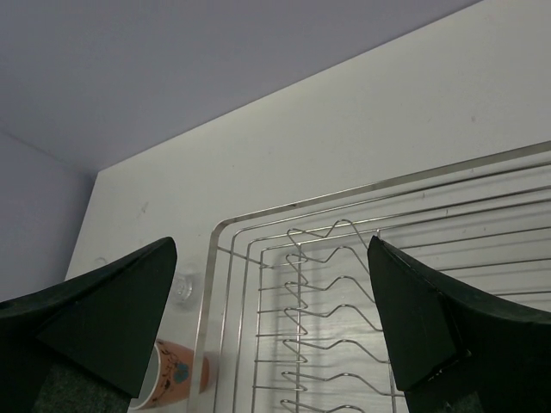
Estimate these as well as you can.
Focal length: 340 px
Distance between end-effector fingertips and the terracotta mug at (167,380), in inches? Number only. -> 13.8
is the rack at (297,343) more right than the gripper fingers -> yes
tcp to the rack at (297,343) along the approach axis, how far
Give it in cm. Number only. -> 5.8
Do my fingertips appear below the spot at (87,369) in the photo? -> no
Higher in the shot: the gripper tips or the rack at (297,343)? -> the gripper tips
